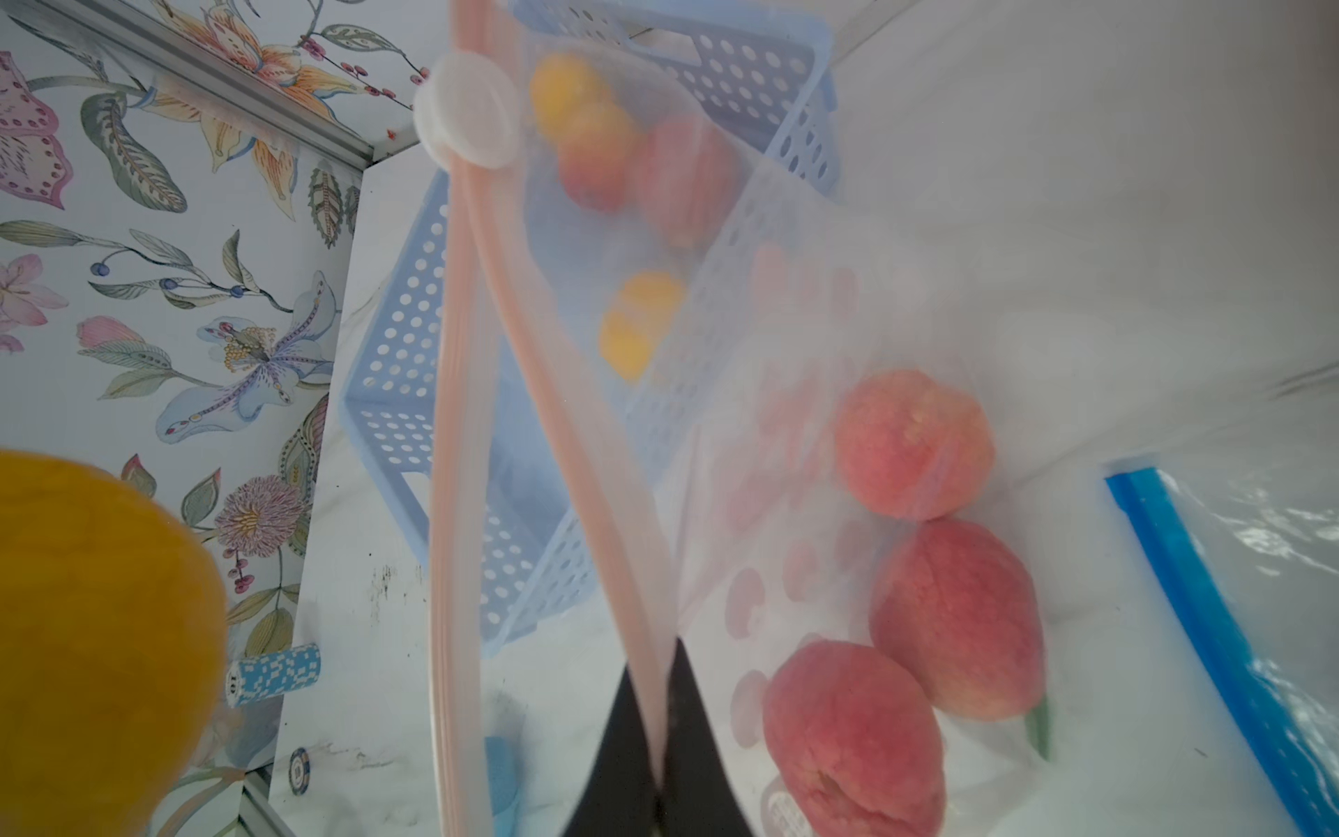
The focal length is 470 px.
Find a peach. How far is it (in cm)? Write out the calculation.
Position in the image: (848, 716)
Endpoints: (764, 738), (940, 738)
Size in pixels = 940 - 764 = 176 px
Real size ≈ 5.9 cm
Distance = focal length × real size / size in pixels = 470 × 5.9 / 176 = 15.8 cm
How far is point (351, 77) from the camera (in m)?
0.513
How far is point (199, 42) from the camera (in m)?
0.476
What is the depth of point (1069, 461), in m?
0.199
